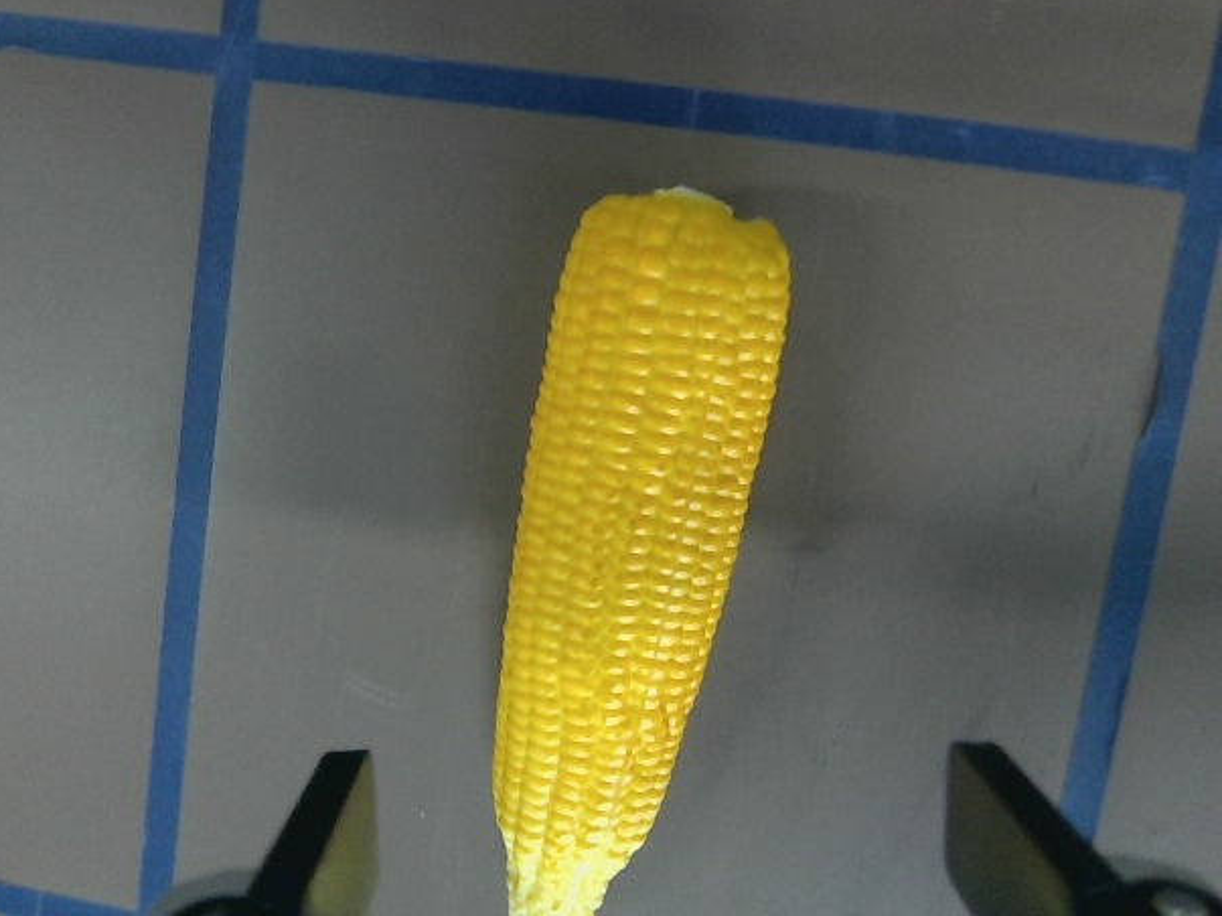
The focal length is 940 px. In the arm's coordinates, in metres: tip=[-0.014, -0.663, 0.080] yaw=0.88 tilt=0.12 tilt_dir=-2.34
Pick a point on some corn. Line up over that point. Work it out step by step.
Corn: pixel (645, 594)
Spot straight below the gripper: (660, 684)
Offset right in the picture ≈ -0.004 m
Offset up in the picture ≈ 0.020 m
Picture right, in the arm's axes = (cos(yaw), sin(yaw)) = (cos(0.88), sin(0.88)) = (0.637, 0.771)
Picture up, in the arm's axes = (-sin(yaw), cos(yaw)) = (-0.771, 0.637)
Move = offset right * picture right + offset up * picture up = -0.004 * (0.637, 0.771) + 0.020 * (-0.771, 0.637) = (-0.018, 0.010) m
Target = tip + move = (-0.014, -0.663) + (-0.018, 0.010) = (-0.032, -0.653) m
Length of the move = sqrt((-0.018)^2 + 0.010^2) = 0.021 m
Already lined up (within 0.02 m)? 0.021 >= 0.02, so no
